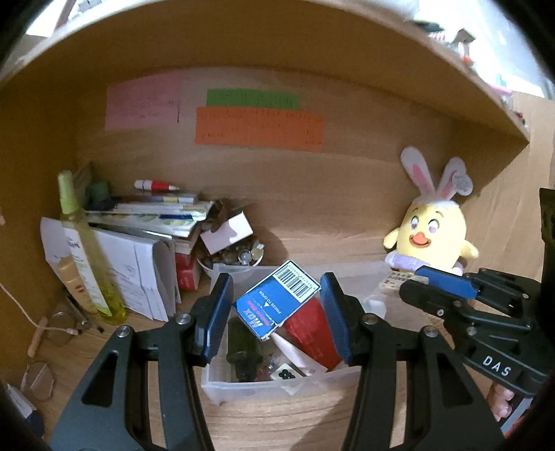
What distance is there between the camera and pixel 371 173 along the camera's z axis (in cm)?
37.3

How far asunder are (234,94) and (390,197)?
357mm

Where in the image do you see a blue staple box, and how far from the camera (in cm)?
(276, 304), 11.4 cm

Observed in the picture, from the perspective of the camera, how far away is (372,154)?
1.165ft

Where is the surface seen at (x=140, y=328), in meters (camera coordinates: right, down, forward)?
(-0.195, 0.148, 0.230)

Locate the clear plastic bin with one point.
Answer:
[264,387]

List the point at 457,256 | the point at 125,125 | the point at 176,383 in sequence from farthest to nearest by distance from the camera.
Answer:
1. the point at 457,256
2. the point at 125,125
3. the point at 176,383

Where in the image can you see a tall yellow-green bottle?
[86,250]

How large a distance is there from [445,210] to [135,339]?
0.447 m

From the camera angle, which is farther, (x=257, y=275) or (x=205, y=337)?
(x=257, y=275)

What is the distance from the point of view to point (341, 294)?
3.79 inches

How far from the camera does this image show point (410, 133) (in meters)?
0.340

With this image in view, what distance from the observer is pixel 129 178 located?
0.307 m

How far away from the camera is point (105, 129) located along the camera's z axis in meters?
0.258

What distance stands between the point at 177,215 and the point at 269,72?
25.2 cm

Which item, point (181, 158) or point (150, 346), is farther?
point (181, 158)

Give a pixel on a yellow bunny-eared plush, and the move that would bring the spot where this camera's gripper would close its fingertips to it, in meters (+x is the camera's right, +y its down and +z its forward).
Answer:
[430,236], offset (0.276, -0.012, 0.182)

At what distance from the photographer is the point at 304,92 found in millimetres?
292

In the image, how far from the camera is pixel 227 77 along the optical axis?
26.5 centimetres

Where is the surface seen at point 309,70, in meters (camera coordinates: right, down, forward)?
(0.048, -0.231, 0.260)

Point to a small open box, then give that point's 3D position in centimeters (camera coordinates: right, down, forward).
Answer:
[227,232], at (-7.2, 1.3, 30.3)

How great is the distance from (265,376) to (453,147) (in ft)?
1.910
